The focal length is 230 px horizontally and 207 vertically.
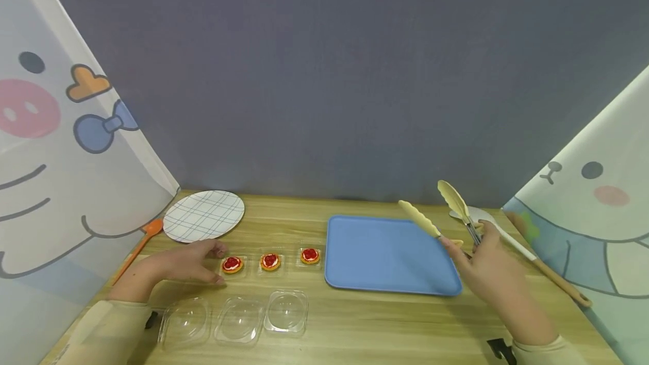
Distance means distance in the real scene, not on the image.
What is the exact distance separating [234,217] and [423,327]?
1.671ft

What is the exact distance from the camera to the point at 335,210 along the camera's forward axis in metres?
0.689

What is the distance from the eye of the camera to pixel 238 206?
660 mm

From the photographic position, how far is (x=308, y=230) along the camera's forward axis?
614 mm

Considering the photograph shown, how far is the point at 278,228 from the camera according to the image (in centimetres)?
61.8

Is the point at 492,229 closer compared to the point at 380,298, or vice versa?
the point at 492,229

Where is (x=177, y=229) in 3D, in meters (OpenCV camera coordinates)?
(-0.369, 0.131, 0.588)

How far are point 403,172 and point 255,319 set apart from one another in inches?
25.46

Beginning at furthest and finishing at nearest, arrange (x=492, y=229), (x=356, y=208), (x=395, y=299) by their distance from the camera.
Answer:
(x=356, y=208) → (x=395, y=299) → (x=492, y=229)

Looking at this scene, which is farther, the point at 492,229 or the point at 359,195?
the point at 359,195

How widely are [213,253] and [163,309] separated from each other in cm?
13.4

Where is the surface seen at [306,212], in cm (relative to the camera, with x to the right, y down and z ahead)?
(-5.0, 9.8, 67.3)

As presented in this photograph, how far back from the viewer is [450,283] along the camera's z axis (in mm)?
509

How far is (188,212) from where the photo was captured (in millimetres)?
635

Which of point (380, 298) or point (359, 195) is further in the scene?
point (359, 195)

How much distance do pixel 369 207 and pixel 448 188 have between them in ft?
0.903

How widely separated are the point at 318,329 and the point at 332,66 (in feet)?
2.629

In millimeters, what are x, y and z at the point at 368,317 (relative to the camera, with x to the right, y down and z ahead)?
(86, 291, 449)

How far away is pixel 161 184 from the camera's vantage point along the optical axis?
0.620m

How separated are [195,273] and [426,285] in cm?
47.1

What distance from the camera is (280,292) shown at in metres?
0.469

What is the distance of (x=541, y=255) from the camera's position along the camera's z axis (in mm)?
598

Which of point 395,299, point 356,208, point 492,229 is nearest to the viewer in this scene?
point 492,229
